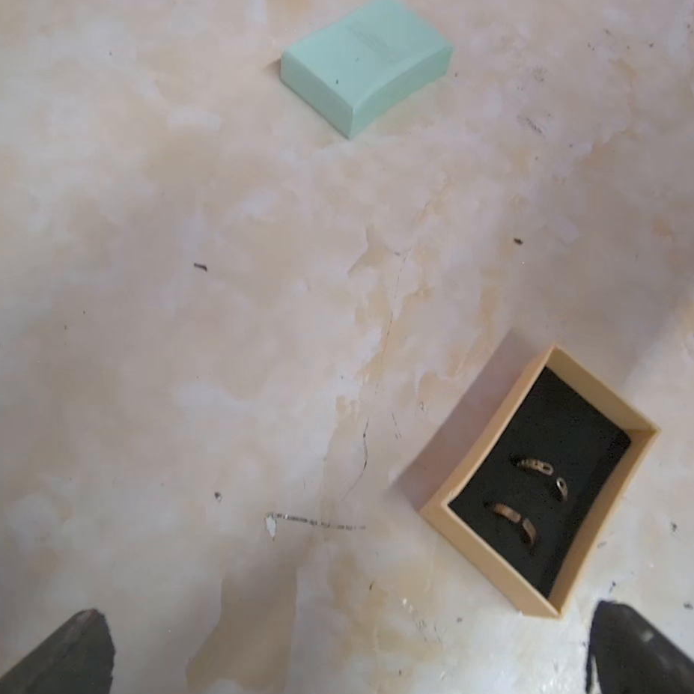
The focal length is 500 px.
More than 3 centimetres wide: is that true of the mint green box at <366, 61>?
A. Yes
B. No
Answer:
A
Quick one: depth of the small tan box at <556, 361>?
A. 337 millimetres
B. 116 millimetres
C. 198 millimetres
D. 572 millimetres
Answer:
C
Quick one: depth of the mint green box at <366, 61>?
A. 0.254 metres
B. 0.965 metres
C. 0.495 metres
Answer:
A
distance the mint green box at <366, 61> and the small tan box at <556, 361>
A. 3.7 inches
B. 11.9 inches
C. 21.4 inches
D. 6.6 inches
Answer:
D
